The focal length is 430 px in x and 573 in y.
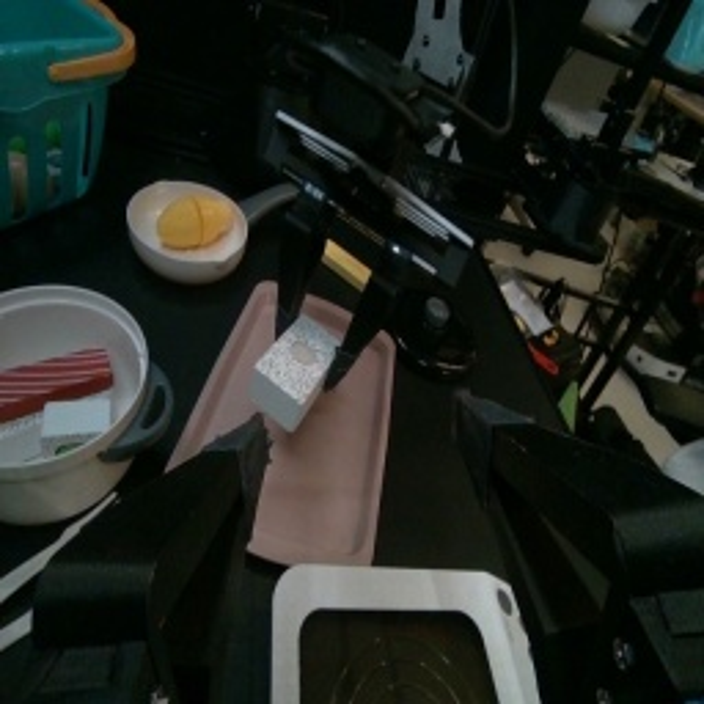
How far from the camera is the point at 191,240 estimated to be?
43.4cm
